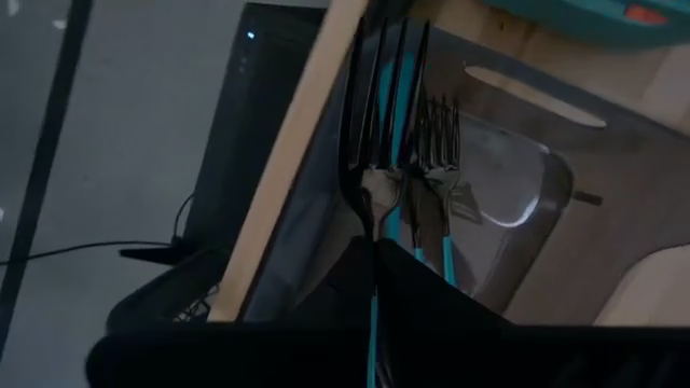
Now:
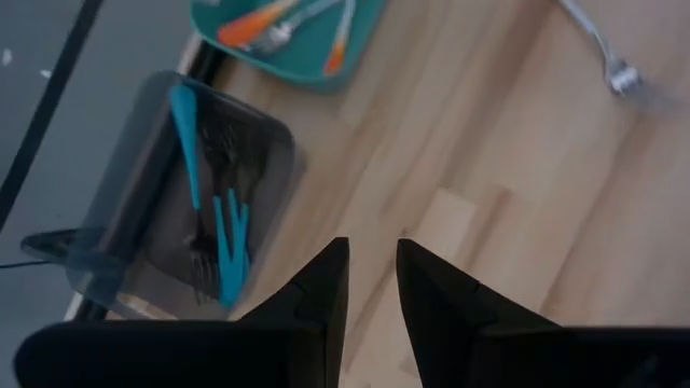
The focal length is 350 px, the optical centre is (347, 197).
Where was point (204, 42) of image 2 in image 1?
out of view
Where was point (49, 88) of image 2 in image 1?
[66, 41]
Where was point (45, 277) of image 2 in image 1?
[94, 251]
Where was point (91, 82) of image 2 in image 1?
[112, 31]
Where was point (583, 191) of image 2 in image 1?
out of view
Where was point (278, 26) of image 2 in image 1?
out of view
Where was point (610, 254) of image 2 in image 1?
out of view
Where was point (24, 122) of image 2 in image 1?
[46, 82]
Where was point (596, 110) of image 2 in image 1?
out of view
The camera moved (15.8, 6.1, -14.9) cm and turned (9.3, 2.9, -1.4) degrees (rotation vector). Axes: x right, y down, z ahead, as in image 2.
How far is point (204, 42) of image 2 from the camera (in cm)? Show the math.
Same point in image 1: out of view, so can't triangulate
Estimated depth ≈ 34.2 cm
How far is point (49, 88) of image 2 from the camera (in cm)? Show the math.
Same point in image 1: (66, 41)
Lens distortion: small
With the camera's turn undone = (66, 41) rotated by (-9.3, -2.9, 1.4) degrees = (57, 93)
Parallax in x = 57 - 49 = 8 px, too small to triangulate
Estimated depth ≈ 128.3 cm
